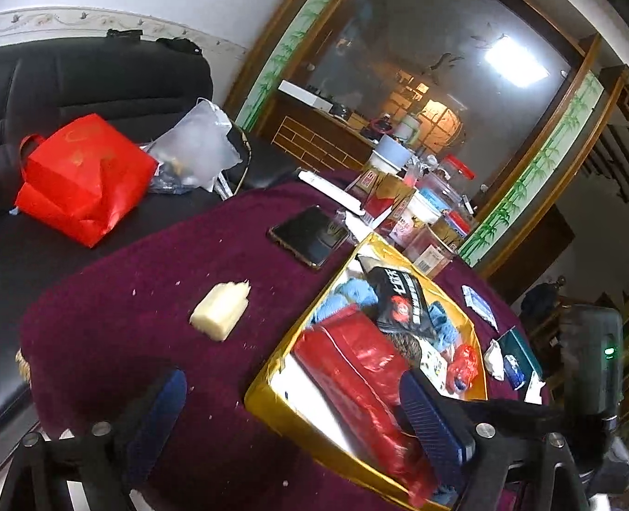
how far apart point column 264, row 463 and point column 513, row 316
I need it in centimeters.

104.5

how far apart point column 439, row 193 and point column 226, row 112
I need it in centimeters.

141.7

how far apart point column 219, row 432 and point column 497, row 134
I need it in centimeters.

167.6

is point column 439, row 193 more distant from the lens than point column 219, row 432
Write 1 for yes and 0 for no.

1

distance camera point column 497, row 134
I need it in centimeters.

119.8

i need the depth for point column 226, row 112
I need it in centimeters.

151.6

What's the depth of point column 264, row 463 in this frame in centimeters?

13.2

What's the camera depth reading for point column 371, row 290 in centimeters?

28.1

